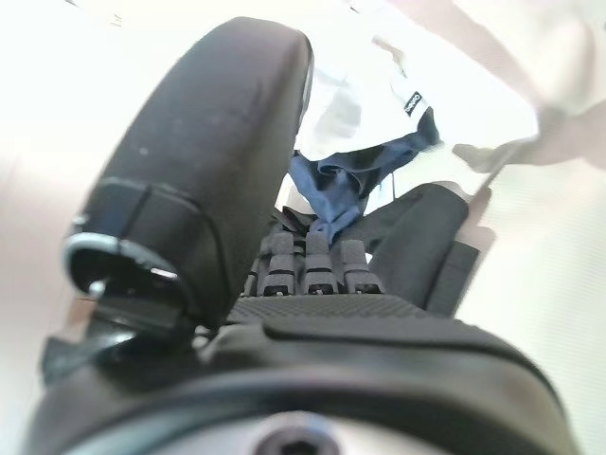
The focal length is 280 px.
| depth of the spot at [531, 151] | 27.8 cm |
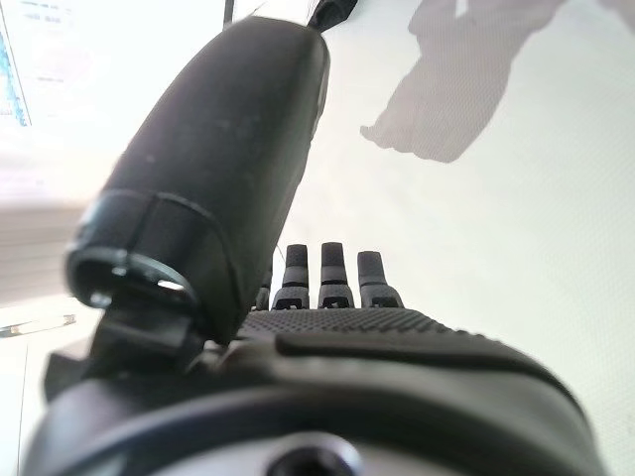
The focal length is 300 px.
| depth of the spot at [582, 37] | 25.8 cm |
